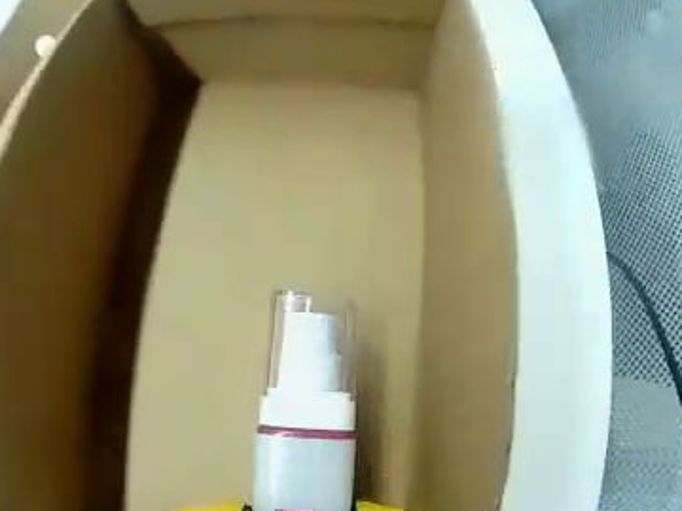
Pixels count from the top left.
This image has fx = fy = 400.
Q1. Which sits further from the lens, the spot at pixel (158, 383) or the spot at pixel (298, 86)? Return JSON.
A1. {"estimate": "spot at pixel (298, 86)"}

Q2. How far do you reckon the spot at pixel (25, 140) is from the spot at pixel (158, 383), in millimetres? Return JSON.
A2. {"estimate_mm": 117}

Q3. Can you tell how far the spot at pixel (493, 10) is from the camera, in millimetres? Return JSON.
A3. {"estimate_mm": 260}

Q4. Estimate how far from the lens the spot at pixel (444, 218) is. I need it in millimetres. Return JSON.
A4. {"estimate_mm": 153}

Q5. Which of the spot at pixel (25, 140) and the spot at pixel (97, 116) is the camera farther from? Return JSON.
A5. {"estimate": "spot at pixel (97, 116)"}

